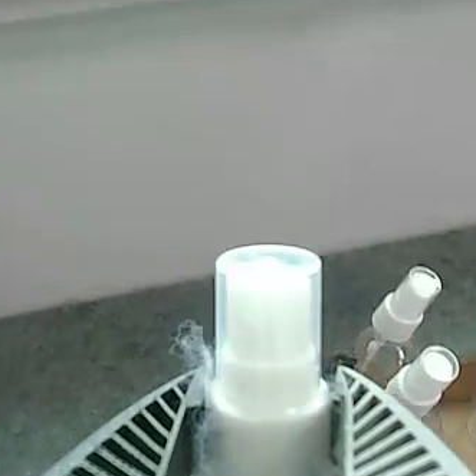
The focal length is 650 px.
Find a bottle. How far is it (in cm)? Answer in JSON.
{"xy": [383, 347], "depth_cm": 34.8}
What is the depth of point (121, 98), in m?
0.437
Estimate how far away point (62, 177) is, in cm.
46.2
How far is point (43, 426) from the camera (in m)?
0.458
